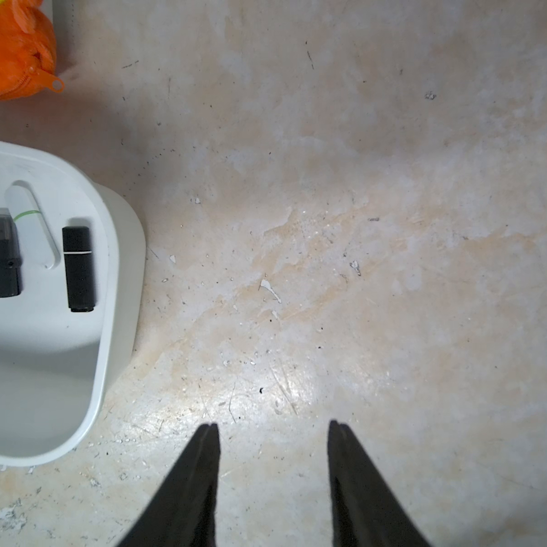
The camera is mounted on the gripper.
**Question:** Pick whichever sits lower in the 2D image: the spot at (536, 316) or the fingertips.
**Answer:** the fingertips

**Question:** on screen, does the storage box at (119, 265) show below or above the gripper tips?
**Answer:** above

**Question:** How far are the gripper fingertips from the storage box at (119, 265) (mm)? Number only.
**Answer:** 110

